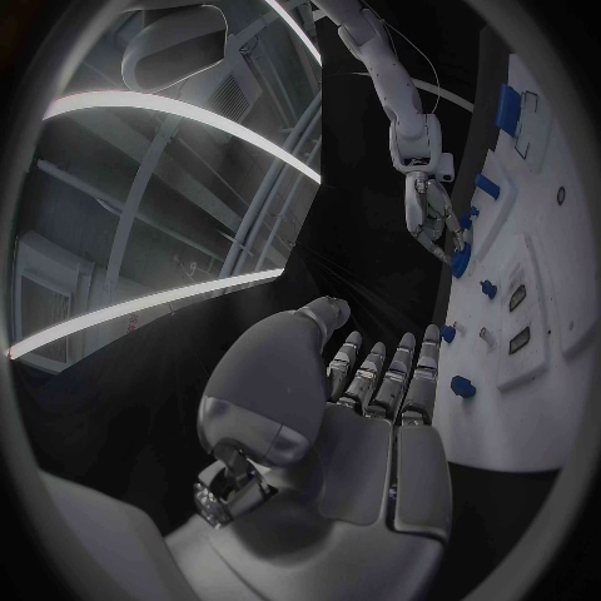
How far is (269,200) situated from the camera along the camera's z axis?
241.9cm
